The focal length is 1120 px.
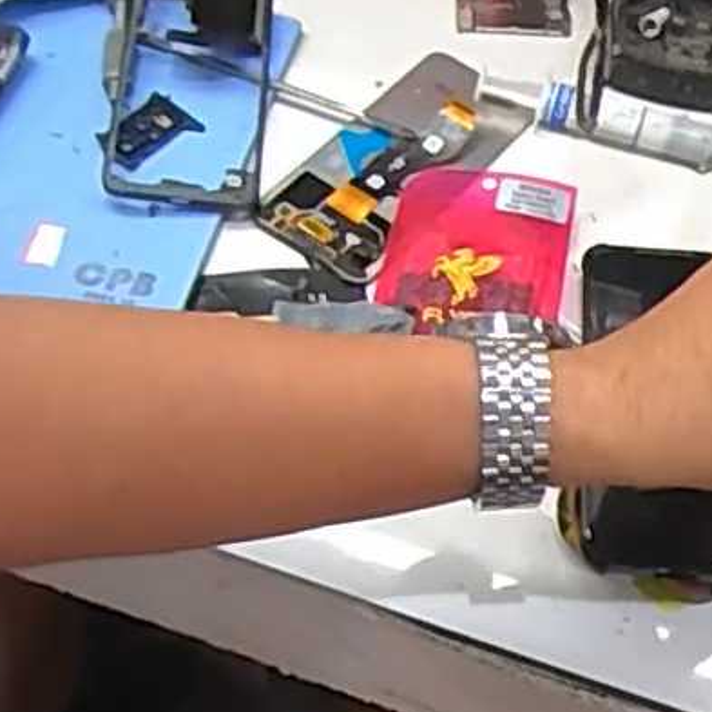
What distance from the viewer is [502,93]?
1.883 ft

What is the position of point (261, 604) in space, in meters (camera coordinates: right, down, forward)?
(-0.040, 0.106, 0.481)

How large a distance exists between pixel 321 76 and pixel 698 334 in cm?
34.1

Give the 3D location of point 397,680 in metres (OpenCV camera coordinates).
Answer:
(0.018, 0.142, 0.491)

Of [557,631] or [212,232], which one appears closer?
[557,631]

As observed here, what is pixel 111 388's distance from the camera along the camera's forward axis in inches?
13.14

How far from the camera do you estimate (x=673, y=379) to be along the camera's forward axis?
323 mm

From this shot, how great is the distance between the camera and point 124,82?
1.879ft

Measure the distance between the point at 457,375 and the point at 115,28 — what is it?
360 mm

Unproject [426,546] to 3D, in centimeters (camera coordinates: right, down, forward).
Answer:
(2.8, 7.6, 44.6)

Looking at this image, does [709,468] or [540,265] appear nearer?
[709,468]

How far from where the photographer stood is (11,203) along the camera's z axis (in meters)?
0.541

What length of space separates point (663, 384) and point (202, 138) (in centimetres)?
31.7

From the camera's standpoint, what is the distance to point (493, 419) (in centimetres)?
33.2

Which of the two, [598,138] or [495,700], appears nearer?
[495,700]

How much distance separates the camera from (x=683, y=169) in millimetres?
563

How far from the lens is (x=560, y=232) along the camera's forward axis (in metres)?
0.521

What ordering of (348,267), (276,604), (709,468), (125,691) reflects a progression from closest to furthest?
(709,468) → (276,604) → (348,267) → (125,691)

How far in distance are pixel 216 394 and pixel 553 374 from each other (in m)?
0.102

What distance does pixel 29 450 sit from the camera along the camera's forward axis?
336mm

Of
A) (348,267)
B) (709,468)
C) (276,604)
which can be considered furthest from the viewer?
(348,267)

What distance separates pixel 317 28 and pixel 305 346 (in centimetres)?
35.0

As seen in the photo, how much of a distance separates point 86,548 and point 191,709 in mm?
781
